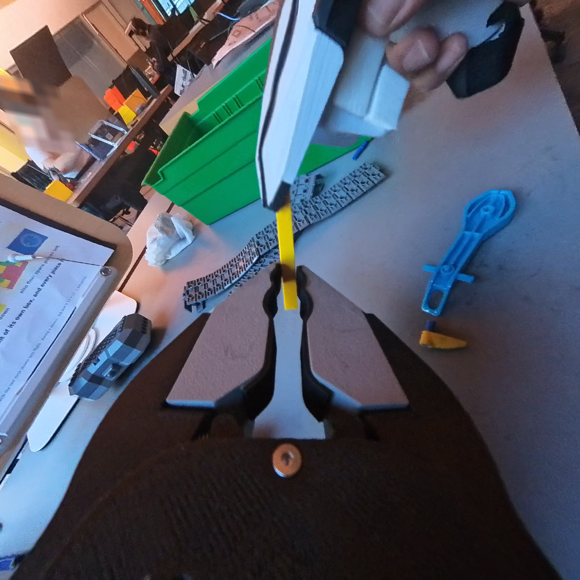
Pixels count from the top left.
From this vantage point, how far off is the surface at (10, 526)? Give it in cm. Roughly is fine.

28 cm.

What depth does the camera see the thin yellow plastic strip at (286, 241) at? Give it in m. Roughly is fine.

0.13 m.

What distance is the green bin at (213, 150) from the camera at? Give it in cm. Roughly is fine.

28 cm.

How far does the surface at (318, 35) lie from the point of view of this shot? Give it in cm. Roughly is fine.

8 cm.

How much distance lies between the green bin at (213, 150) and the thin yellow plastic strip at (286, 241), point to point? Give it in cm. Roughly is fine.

22 cm.

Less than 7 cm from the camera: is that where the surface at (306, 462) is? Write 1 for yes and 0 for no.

1

